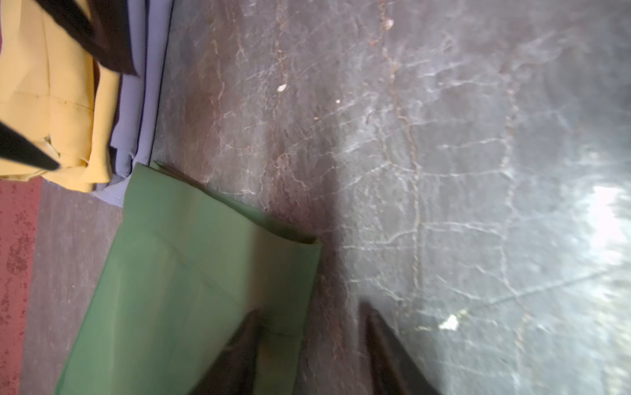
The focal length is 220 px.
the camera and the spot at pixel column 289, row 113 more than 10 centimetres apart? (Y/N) Y
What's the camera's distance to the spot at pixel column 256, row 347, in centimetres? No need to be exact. About 10 centimetres.
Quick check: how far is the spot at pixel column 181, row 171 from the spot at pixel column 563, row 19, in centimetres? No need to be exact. Around 22 centimetres, point to point.
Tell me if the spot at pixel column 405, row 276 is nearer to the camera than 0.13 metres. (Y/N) Y
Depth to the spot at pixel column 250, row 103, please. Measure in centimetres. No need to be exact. It's 15 centimetres away.
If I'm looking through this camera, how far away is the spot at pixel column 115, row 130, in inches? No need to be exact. Estimated at 7 inches.
